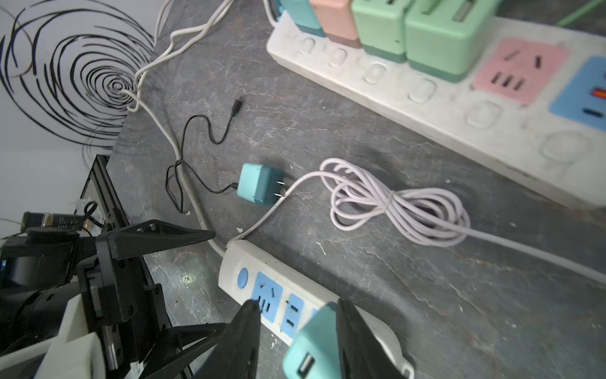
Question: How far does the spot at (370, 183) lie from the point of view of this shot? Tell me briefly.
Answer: It's 6.9 inches away.

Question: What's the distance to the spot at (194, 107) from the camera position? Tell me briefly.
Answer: I'd say 14.6 inches.

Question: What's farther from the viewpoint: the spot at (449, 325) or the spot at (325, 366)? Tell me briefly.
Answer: The spot at (449, 325) is further.

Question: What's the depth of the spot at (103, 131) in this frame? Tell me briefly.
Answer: The depth is 22.2 inches.

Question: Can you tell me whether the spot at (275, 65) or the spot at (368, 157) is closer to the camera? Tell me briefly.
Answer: Should be the spot at (368, 157).

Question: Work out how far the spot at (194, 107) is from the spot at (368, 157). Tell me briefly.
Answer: Around 12.5 inches, point to point.

